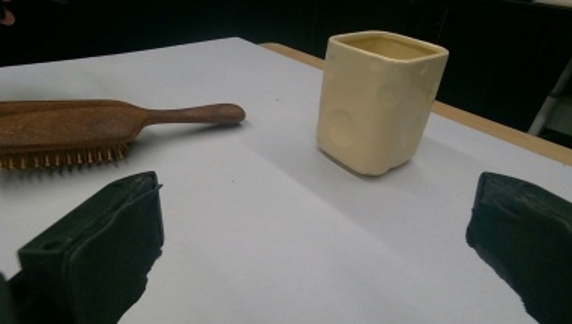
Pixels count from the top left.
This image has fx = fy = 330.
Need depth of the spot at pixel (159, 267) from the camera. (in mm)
208 mm
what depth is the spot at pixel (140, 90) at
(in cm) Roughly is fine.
43 cm
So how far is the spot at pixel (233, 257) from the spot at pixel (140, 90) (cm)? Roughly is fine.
31 cm
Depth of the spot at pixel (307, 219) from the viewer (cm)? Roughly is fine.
25 cm
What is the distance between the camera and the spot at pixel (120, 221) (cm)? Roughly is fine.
7 cm
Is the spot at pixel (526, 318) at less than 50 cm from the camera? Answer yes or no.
yes
